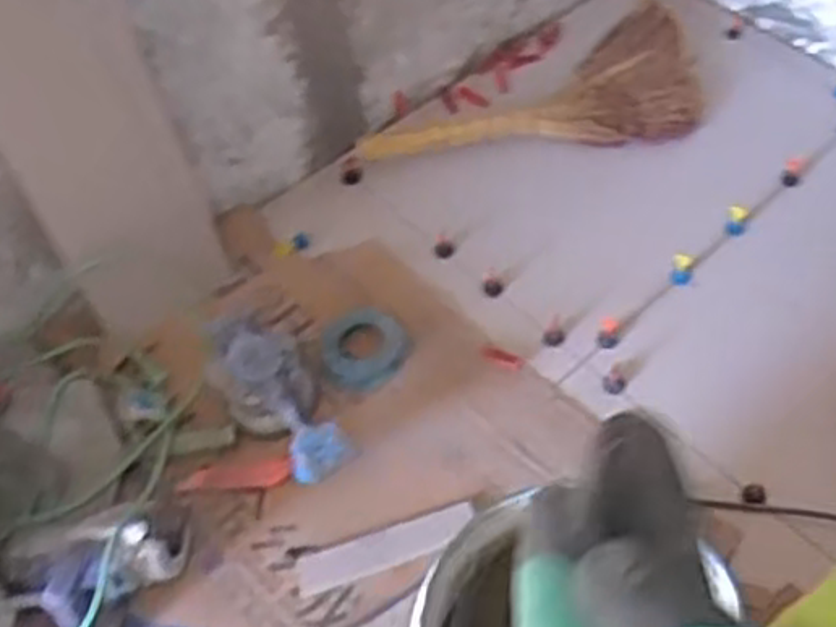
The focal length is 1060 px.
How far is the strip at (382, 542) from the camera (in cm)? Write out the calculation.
Opposite edges: (293, 576), (473, 517)
Real size ≈ 24.3 cm
Apparent size = √((473 − 293)² + (576 − 517)²) = 189 px
Distance = focal length × real size ÷ apparent size = 1060 × 24.3 ÷ 189 = 136.3 cm
